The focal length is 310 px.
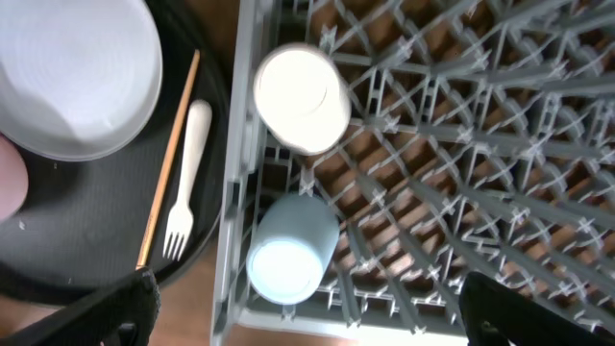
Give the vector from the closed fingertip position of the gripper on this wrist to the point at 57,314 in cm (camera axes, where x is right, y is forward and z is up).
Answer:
(-5.2, -3.0, 0.5)

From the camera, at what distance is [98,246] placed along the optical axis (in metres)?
0.334

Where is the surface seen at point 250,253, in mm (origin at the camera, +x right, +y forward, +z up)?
(-39, 226, -59)

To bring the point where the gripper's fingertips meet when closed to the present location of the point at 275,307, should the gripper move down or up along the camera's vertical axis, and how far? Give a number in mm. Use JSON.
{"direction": "down", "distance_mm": 104}

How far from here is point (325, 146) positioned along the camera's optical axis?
10.37 inches

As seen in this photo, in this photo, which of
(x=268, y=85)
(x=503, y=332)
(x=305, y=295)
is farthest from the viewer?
(x=305, y=295)

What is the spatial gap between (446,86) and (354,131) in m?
0.093

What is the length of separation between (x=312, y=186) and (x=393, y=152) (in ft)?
0.272

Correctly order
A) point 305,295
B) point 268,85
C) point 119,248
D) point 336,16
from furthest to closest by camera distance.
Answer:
1. point 119,248
2. point 336,16
3. point 305,295
4. point 268,85

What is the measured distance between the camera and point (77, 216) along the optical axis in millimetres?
328

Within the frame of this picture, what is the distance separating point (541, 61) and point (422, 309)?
271mm

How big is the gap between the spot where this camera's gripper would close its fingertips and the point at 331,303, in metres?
0.257

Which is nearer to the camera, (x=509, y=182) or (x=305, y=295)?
(x=305, y=295)

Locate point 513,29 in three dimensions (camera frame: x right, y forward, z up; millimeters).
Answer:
(185, 274, 127)

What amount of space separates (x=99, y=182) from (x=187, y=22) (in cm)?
18.6

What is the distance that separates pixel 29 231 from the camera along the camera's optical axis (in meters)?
0.332

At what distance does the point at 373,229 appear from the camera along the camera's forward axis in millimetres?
328

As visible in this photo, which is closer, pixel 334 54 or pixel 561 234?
pixel 334 54

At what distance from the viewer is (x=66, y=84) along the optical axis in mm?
302

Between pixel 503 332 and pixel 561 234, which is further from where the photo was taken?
pixel 561 234

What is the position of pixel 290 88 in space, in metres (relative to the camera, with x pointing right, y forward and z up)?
(-0.009, 0.200, 0.053)

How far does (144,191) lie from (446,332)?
0.344 metres

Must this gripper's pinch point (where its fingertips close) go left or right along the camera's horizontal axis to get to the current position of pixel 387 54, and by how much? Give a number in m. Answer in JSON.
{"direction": "right", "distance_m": 0.064}

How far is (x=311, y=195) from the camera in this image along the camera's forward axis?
0.976 ft

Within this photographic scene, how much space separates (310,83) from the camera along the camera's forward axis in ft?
0.652

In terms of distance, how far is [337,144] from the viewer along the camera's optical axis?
0.298 meters

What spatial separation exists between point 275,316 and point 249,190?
0.430 ft
